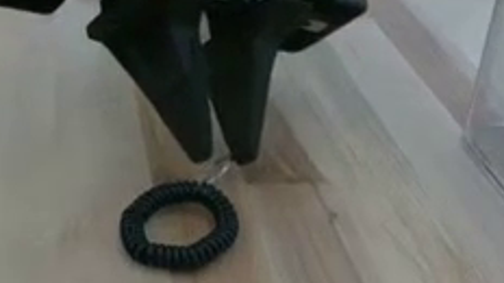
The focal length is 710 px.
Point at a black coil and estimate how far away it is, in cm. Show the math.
Position in the image: (161, 255)
Endpoints: (120, 226), (237, 226)
Size in pixels = 237 - 120 = 117 px
Actual size ~ 4.8 cm
Distance = focal length * actual size / size in pixels = 710 * 4.8 / 117 = 29.1 cm
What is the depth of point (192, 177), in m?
0.33
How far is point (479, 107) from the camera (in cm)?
35.8
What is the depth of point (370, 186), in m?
0.34
